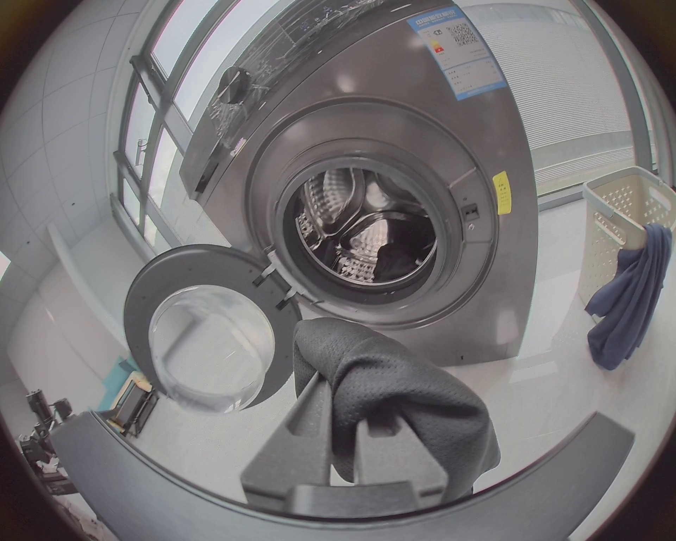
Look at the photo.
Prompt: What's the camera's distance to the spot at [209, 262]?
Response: 32.3 cm.

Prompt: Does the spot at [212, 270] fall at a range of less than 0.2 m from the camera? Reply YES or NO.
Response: NO.

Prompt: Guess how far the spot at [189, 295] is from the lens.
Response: 31.1 cm.

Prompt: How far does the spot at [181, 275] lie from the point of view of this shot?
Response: 30.0 cm.

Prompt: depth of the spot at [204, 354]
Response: 33.7 cm.

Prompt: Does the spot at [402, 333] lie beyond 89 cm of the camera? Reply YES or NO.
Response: NO.

